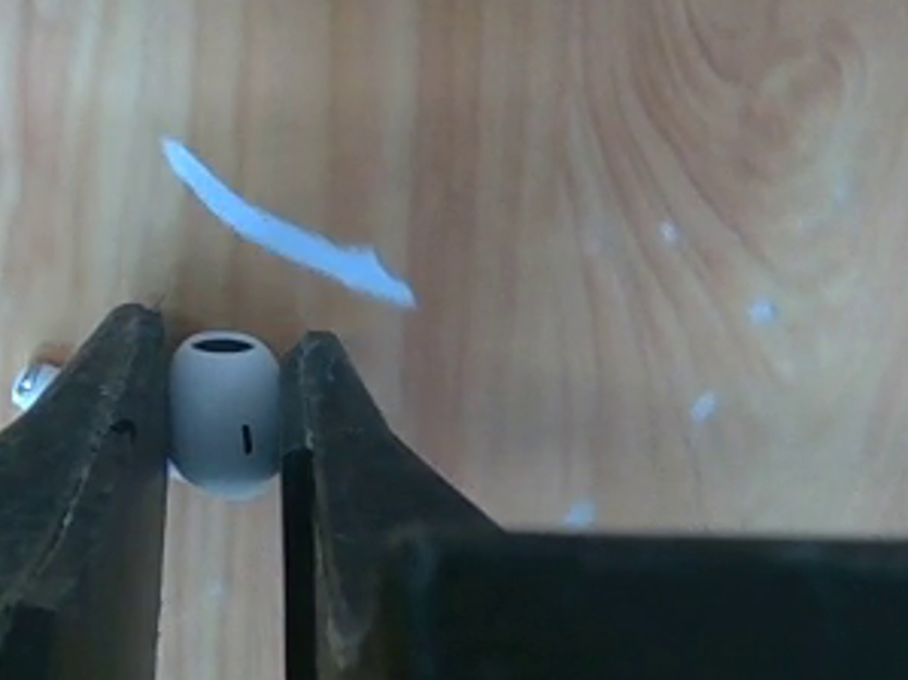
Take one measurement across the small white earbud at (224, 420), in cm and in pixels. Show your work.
Physical span ≈ 1.9 cm
Edges: (224, 332), (224, 496)
Span in the image = 496 − 332 = 164 px
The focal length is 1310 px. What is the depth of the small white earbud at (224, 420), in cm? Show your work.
Depth = focal length × physical span ÷ span in the image = 1310 × 1.9 ÷ 164 = 15.2 cm
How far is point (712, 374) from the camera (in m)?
0.157
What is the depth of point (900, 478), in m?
0.164
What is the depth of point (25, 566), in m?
0.080
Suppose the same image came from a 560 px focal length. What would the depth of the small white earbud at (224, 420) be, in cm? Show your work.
Depth = focal length × physical span ÷ span in the image = 560 × 1.9 ÷ 164 = 6.5 cm
